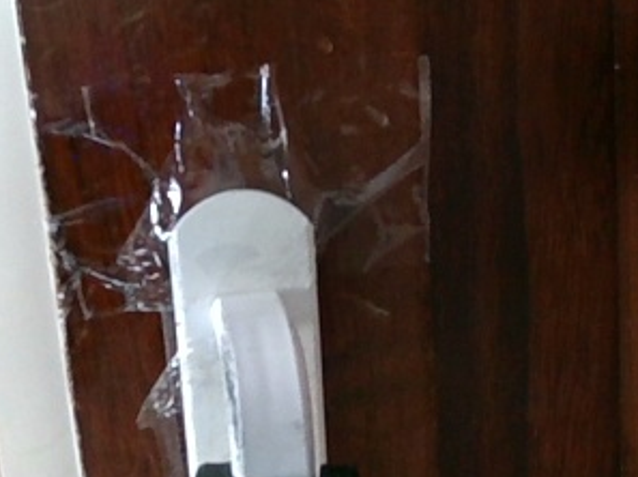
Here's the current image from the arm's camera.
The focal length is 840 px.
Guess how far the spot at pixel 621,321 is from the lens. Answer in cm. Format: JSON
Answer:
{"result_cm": 31}
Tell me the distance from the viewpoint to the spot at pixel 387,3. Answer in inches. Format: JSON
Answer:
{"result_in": 7}
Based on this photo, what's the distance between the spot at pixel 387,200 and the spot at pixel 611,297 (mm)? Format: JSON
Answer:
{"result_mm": 159}
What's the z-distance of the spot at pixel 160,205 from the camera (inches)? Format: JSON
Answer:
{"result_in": 7}
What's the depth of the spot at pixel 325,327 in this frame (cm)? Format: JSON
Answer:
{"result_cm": 19}
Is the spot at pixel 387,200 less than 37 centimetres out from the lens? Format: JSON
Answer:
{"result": true}
